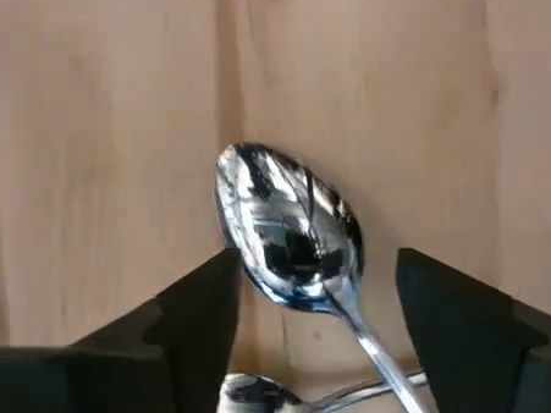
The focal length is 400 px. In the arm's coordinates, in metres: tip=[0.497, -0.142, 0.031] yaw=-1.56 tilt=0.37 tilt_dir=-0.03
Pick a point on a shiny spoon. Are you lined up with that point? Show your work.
Shiny spoon: at (290, 231)
Where the gripper would land: (317, 256)
Error right in the image: about -0.008 m
Error up in the image: about 0.008 m
Image right, in the arm's axes = (cos(yaw), sin(yaw)) = (cos(-1.56), sin(-1.56)) = (0.011, -1.000)
Image up, in the arm's axes = (-sin(yaw), cos(yaw)) = (1.000, 0.011)
Move = error right * image right + error up * image up = -0.008 * (0.011, -1.000) + 0.008 * (1.000, 0.011) = (0.008, 0.008) m
Target = tip + move = (0.497, -0.142) + (0.008, 0.008) = (0.505, -0.134) m
Distance to move = sqrt(0.008^2 + 0.008^2) = 0.011 m
Lined up (within 0.02 m)? 0.011 < 0.02, so yes
